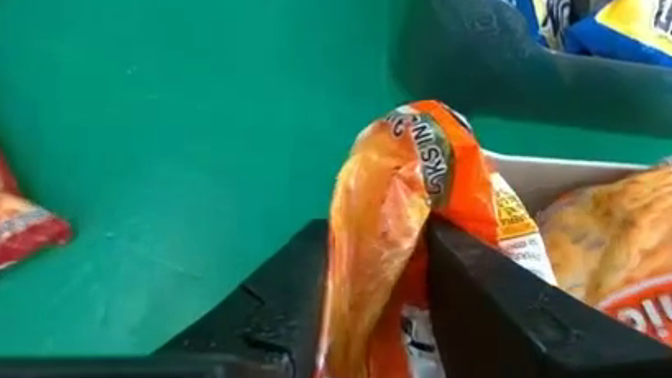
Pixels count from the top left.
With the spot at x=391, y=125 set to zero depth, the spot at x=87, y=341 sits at 7.8 cm.
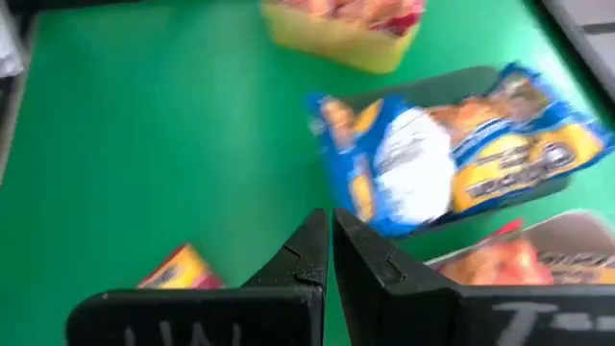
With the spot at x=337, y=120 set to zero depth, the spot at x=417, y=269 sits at -17.0 cm.
